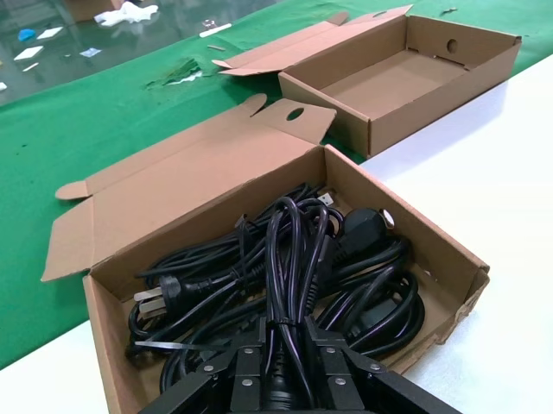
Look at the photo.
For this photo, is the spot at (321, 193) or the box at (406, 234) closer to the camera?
box at (406, 234)

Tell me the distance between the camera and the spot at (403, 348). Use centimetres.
24.3

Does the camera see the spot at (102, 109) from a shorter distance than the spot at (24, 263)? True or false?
false

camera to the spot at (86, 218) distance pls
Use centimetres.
36.0

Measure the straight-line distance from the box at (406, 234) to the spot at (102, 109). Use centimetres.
54.6

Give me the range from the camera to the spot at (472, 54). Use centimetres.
45.9

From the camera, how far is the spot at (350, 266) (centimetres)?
25.9

